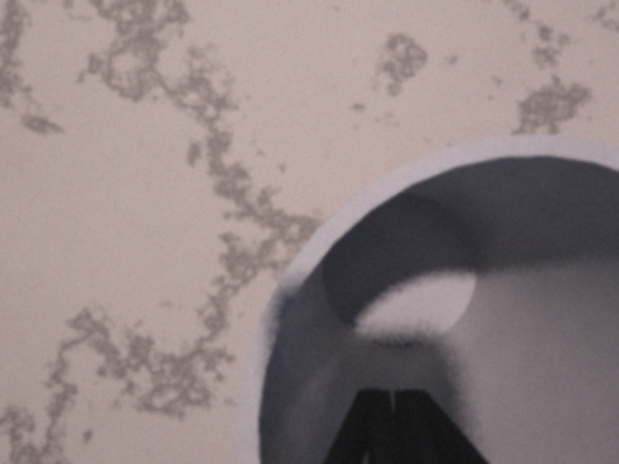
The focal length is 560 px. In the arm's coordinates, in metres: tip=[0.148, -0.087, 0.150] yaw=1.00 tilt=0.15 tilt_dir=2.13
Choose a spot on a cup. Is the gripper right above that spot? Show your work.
Cup: pixel (546, 354)
Going straight down, the gripper lands at: (350, 292)
Error right in the picture ≈ 0.047 m
Error up in the picture ≈ -0.004 m
Picture right, in the arm's axes = (cos(yaw), sin(yaw)) = (cos(1.00), sin(1.00)) = (0.540, 0.841)
Picture up, in the arm's axes = (-sin(yaw), cos(yaw)) = (-0.841, 0.540)
Move = error right × picture right + error up × picture up = 0.047 × (0.540, 0.841) + (-0.004) × (-0.841, 0.540) = (0.029, 0.037) m
Target = tip + move = (0.148, -0.087) + (0.029, 0.037) = (0.177, -0.050) m
Distance to move = √(0.029² + 0.037²) = 0.047 m
Lined up (within 0.02 m)? 0.047 ≥ 0.02, so no
